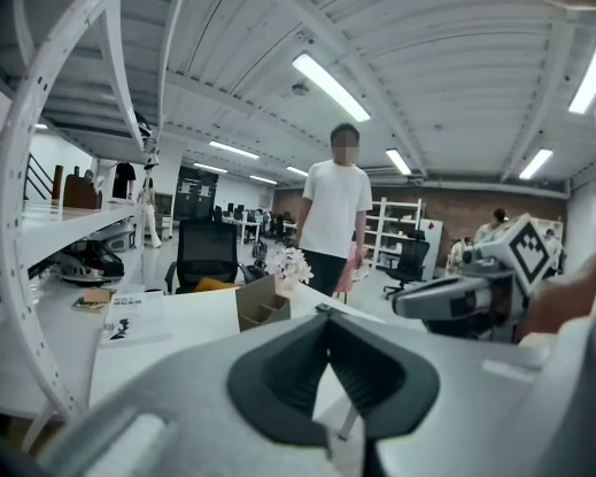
Query: Quick one: depth of pixel (177, 201)?
A) 5.1 m
B) 10.7 m
C) 2.4 m
D) 1.1 m
Result: A) 5.1 m
Query: Tell which is farther away: pixel (326, 300) or pixel (409, 213).
A) pixel (409, 213)
B) pixel (326, 300)
Result: A) pixel (409, 213)
Query: Where along the depth axis is pixel (385, 231), counting from the camera?
A) 1.2 m
B) 2.3 m
C) 0.6 m
D) 4.4 m
Result: D) 4.4 m
Query: Can you estimate how far pixel (449, 208) is from pixel (276, 151)?
A) 4.9 m
B) 2.7 m
C) 1.5 m
Result: A) 4.9 m
Query: Depth estimate for pixel (316, 74), please.
A) 0.6 m
B) 0.1 m
C) 0.3 m
D) 1.3 m
Result: D) 1.3 m
Query: Tell me the distance from the viewpoint to pixel (276, 151).
A) 0.7 m
B) 4.5 m
C) 2.4 m
D) 1.3 m
Result: B) 4.5 m
Query: What's the 3D distance pixel (316, 74) to pixel (385, 231)?
A) 7.8 m
B) 2.1 m
C) 4.1 m
D) 1.1 m
Result: C) 4.1 m
Query: Is pixel (449, 208) nearer than 2 m to the camera or not?
A) No
B) Yes
Result: A) No
